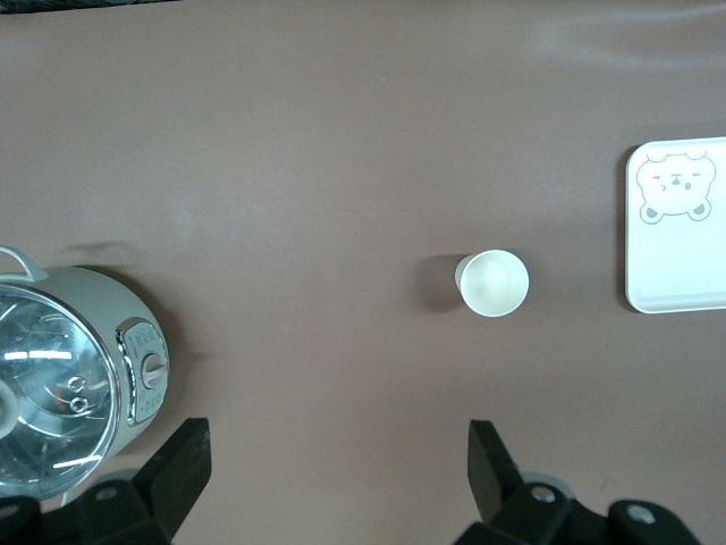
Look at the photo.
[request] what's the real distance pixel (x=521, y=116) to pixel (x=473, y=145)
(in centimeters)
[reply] Around 7.0 centimeters
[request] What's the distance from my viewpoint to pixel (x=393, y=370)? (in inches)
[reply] Around 23.4 inches
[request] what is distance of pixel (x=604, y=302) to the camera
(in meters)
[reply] Around 0.585 meters
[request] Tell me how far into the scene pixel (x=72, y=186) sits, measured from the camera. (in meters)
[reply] Around 0.564 meters
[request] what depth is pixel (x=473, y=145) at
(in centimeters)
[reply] Around 56.1 centimeters
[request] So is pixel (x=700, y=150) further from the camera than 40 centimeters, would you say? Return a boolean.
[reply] True
